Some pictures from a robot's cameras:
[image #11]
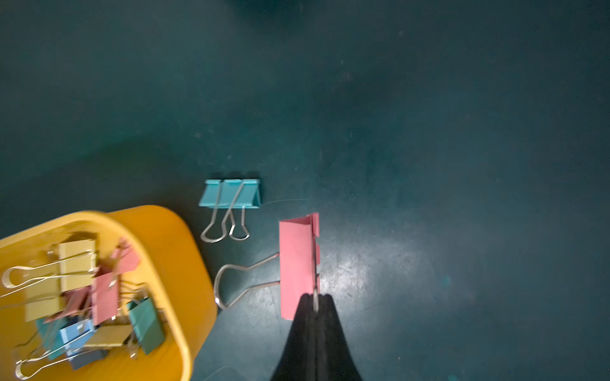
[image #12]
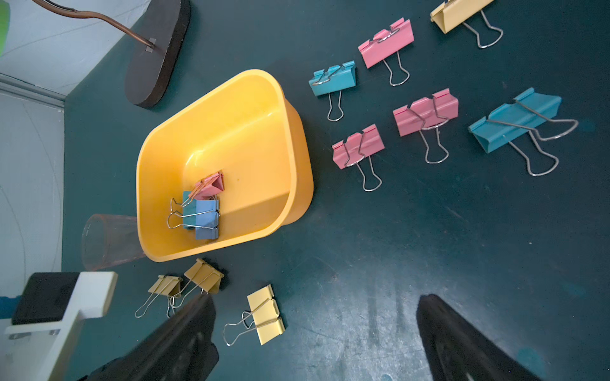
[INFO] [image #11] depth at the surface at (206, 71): 0.202 m
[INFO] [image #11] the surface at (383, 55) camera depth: 0.183 m
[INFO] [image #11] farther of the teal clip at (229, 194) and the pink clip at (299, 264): The teal clip
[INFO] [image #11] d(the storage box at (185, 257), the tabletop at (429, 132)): 0.242 m
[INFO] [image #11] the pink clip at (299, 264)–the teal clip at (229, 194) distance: 0.120 m
